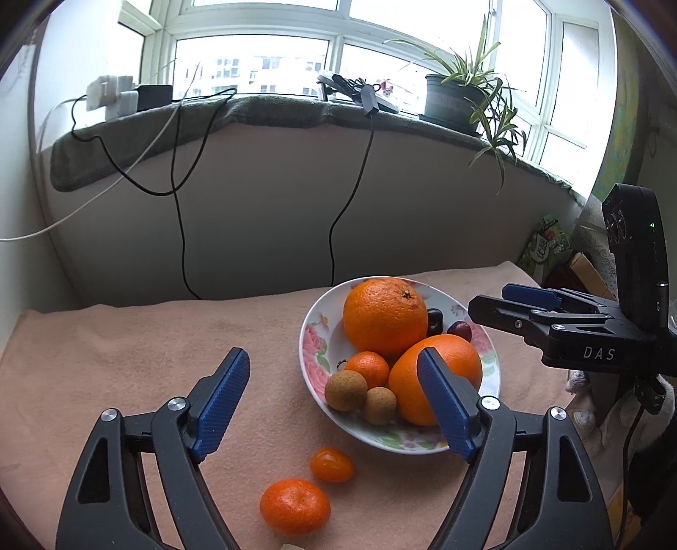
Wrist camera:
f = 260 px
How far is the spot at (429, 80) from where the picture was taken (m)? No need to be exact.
about 0.40 meters
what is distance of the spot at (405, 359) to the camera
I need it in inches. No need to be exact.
about 7 inches
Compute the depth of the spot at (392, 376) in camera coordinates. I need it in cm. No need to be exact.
about 17 centimeters
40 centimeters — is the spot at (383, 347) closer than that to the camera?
yep
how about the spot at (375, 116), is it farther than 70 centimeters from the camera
nope
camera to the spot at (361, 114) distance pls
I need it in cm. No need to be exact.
about 30 centimeters
